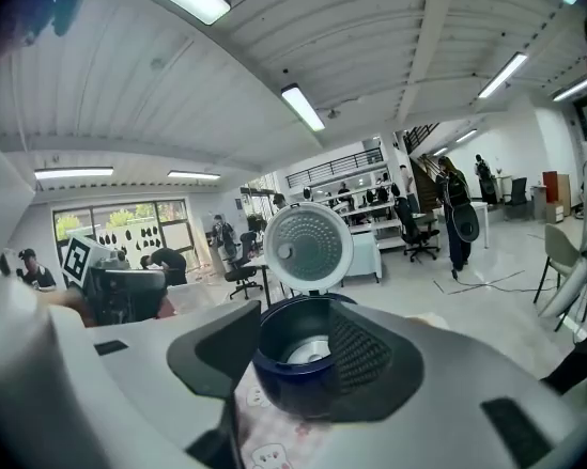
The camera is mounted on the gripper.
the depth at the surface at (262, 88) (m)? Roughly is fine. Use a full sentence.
The surface at (262, 88) appears at a camera distance of 1.34 m.
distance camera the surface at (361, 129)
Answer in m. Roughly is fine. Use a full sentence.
The surface at (361, 129) has a depth from the camera of 3.11 m.
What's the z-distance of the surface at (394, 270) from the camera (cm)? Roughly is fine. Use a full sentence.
The z-distance from the camera to the surface at (394, 270) is 231 cm.
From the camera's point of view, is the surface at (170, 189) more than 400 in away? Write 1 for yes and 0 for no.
0
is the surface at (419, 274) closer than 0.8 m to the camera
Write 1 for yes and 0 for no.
0
